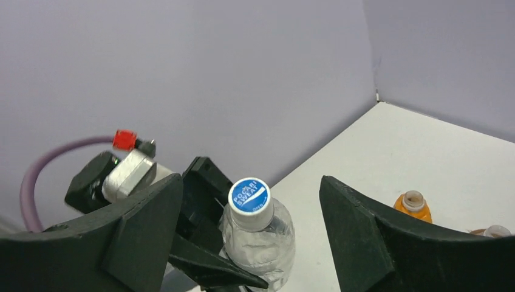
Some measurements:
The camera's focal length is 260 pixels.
**Question:** As a shutter curtain closes across the frame starting from the left, which is hidden last, the orange bottle at [410, 203] or the white cap at [251, 205]?
**Answer:** The orange bottle

**Question:** For a person facing the camera, which one is on their right, the orange bottle at [410, 203] or the white cap at [251, 205]?
**Answer:** The white cap

**Question:** If a ripple spread out evenly in all directions from the camera, which object would it pass second, the white cap at [251, 205] or the orange bottle at [410, 203]?
**Answer:** The orange bottle

